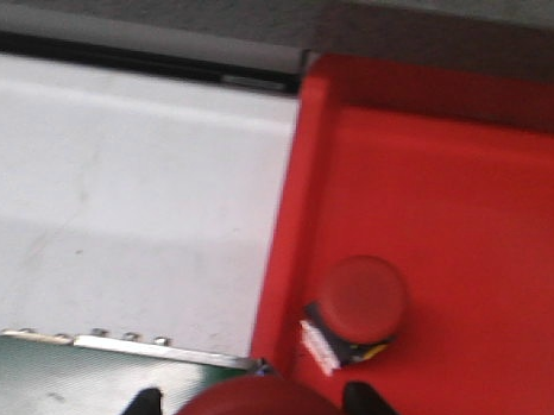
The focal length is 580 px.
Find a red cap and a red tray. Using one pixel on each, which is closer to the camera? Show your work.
Red cap: at (364, 291), depth ~ 24.4 cm
Red tray: at (504, 222), depth ~ 33.3 cm
Depths: 24.4 < 33.3
Answer: red cap
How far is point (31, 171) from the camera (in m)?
0.35
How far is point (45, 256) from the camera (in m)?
0.33
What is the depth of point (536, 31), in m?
0.26
